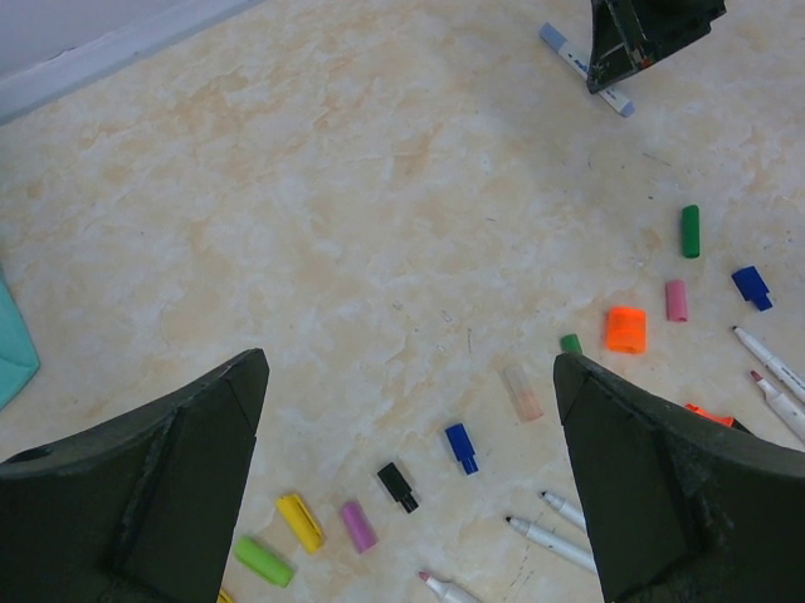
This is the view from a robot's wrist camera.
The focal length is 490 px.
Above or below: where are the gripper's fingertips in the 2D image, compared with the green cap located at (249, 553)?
Above.
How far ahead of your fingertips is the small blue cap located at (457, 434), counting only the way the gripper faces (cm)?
About 6.6cm.
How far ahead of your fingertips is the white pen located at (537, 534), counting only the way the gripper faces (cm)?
About 0.7cm.
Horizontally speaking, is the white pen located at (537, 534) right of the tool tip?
Yes.
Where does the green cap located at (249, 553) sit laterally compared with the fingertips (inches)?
Left 4.1in.
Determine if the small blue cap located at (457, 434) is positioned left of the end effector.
No.
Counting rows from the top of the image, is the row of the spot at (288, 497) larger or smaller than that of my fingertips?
Larger.
